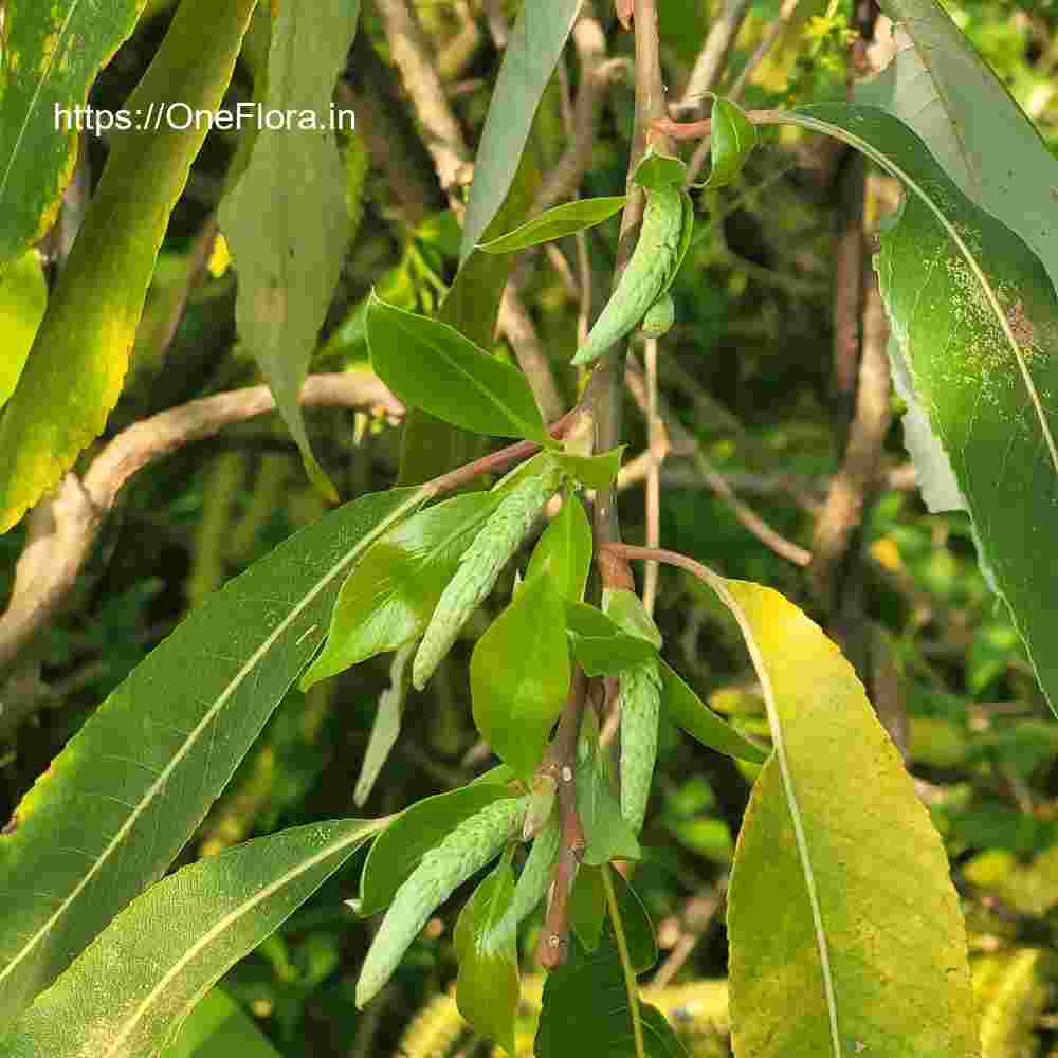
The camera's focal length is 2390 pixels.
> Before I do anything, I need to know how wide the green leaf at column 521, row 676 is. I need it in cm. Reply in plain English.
The span of the green leaf at column 521, row 676 from edge to edge is 1.4 centimeters.
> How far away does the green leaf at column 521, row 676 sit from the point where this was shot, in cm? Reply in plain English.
In this image, the depth of the green leaf at column 521, row 676 is roughly 34.1 centimeters.
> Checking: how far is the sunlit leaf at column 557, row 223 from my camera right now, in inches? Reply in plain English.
The camera is separated from the sunlit leaf at column 557, row 223 by 14.5 inches.
